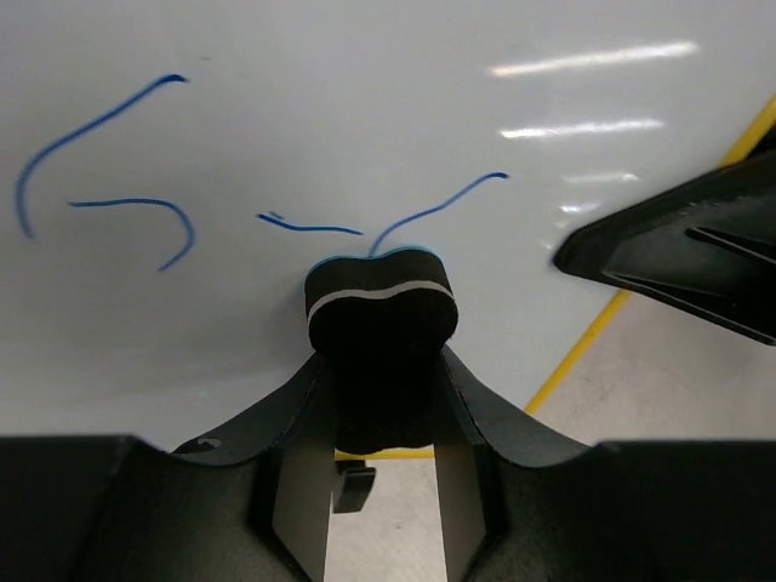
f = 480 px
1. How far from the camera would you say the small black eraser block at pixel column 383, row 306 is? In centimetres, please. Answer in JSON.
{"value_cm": 12.5}
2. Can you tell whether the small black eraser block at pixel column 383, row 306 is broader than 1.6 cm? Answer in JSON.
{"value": true}
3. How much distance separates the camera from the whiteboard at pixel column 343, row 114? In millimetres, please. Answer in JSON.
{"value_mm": 101}
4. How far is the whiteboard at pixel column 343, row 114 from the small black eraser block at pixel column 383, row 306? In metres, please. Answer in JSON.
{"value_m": 0.048}
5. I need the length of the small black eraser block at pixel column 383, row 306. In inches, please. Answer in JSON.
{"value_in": 1.6}
